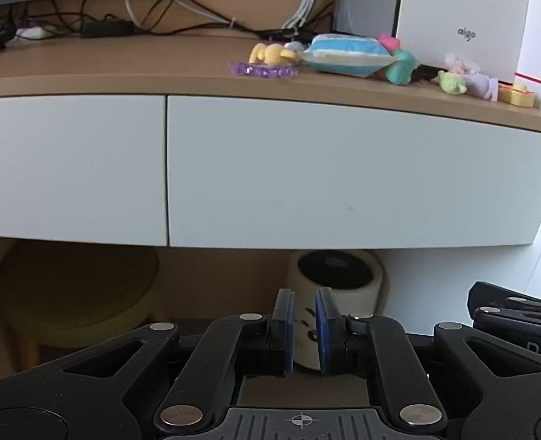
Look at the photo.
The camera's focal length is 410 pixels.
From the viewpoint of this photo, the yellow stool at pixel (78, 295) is 744mm away.
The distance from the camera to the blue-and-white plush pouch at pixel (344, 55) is 369mm.
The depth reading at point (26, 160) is 345mm.
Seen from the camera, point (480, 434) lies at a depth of 53mm.
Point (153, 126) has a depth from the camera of 348mm.
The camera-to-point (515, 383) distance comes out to 64mm.
